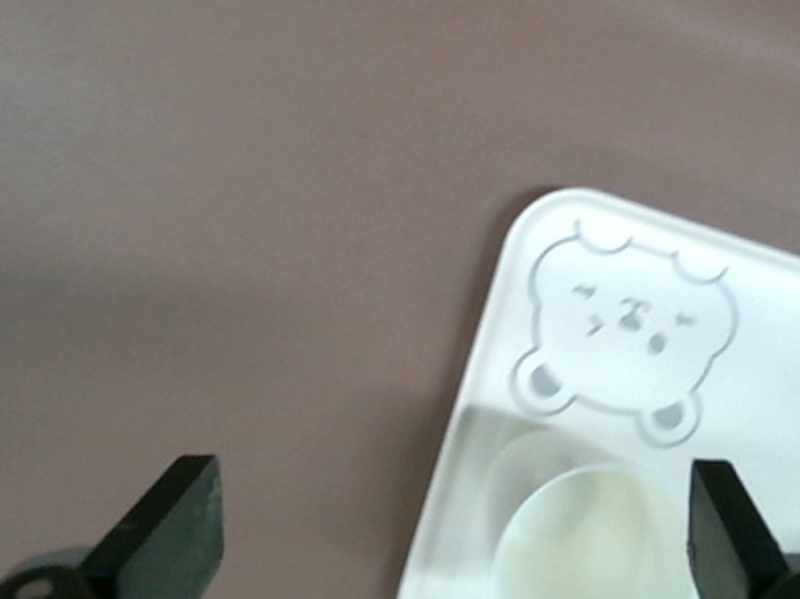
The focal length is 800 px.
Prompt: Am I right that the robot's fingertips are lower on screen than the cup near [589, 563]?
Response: no

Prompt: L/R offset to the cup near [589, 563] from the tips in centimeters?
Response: right: 4.8 centimetres

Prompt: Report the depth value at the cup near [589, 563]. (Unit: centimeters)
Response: 35.3 centimetres

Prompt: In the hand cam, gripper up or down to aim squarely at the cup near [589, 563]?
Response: down

